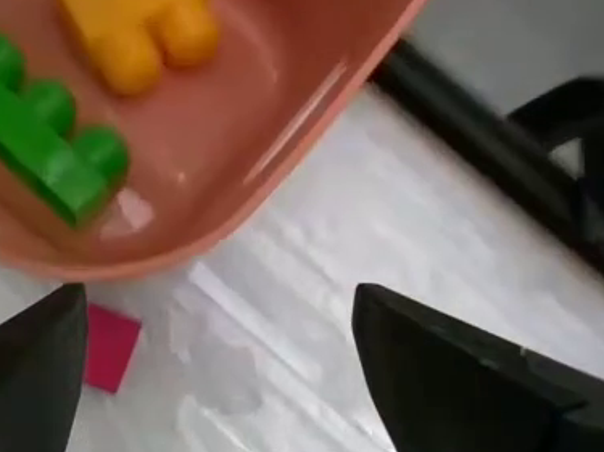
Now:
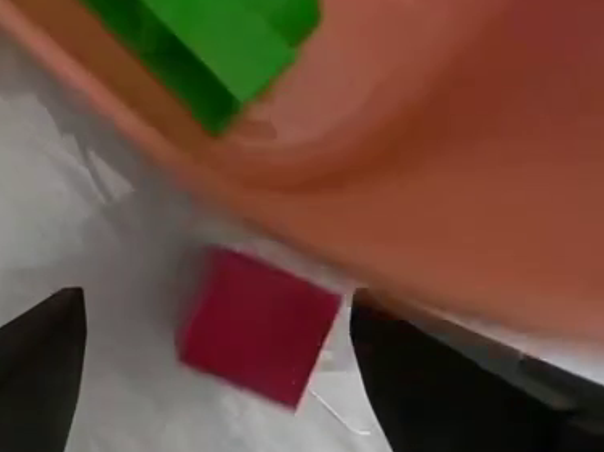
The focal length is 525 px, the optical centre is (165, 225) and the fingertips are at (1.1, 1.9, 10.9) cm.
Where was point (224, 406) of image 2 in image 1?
[107, 405]
